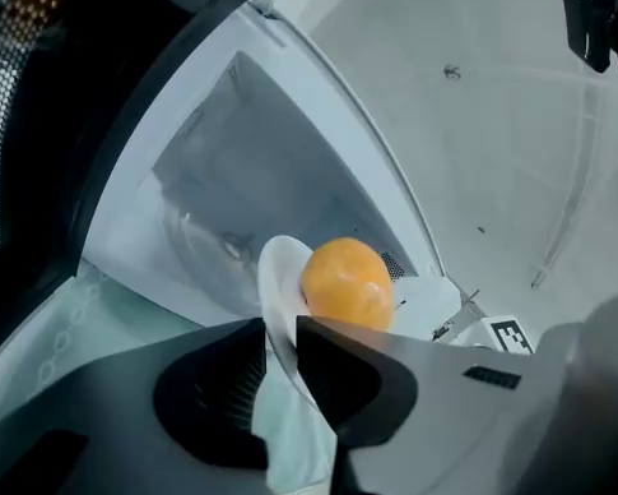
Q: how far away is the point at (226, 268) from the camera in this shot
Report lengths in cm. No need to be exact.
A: 25 cm.
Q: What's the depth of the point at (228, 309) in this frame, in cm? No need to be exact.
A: 21 cm.
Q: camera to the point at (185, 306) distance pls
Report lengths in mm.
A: 186 mm.
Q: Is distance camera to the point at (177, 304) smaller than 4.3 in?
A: No.
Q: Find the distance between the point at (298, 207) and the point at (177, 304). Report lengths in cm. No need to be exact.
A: 31 cm.
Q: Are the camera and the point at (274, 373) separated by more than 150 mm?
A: Yes.
